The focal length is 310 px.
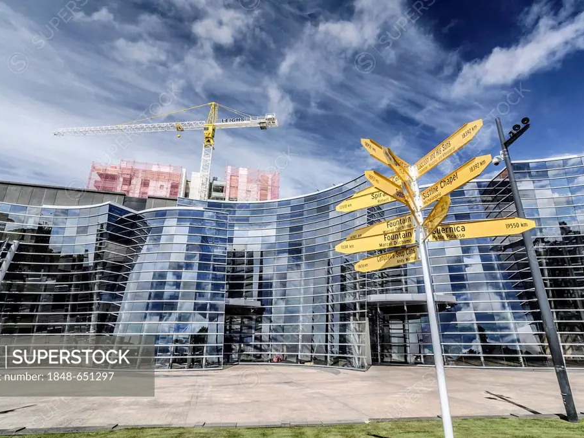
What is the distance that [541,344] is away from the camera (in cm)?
2670

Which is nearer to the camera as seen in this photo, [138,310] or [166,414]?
[166,414]

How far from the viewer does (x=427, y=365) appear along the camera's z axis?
98.6ft

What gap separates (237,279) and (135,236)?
12996 mm

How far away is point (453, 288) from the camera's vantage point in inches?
1193

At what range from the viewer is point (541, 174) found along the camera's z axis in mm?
31425

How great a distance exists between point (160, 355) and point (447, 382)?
24385mm

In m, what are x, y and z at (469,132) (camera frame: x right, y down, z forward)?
(3.48, -1.68, 6.06)

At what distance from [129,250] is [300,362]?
23.1 m

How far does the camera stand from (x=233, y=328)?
37874 mm

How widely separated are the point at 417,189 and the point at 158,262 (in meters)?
32.2

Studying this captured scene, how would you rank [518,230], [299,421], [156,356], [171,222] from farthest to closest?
[171,222], [156,356], [299,421], [518,230]

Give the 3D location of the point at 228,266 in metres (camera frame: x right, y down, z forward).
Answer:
(-8.08, 6.07, 40.24)

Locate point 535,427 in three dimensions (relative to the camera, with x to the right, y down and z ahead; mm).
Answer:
(6875, 5893, 8709)

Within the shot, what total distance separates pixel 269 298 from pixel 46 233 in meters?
27.0

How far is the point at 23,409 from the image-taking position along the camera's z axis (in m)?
13.1

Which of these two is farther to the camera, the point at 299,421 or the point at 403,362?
the point at 403,362

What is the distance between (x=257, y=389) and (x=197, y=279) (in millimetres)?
16896

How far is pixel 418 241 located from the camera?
6.53 meters

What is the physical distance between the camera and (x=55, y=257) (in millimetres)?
35953

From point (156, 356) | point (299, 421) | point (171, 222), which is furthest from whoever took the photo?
point (171, 222)

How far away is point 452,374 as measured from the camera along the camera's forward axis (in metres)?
23.8

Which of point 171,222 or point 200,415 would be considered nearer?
point 200,415
